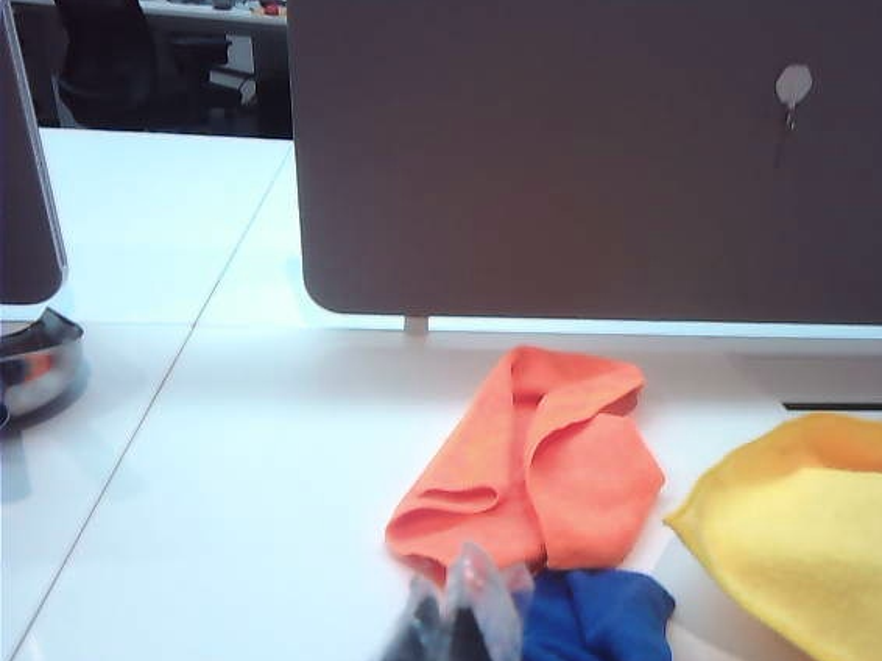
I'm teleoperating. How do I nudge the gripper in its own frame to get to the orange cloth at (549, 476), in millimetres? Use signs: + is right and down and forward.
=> [31, 225, 304]
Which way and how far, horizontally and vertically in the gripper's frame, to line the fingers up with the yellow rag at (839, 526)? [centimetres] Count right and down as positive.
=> [18.8, 19.8]
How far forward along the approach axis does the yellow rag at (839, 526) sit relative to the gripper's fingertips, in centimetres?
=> 23.2
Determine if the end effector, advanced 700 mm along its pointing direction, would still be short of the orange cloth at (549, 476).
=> no
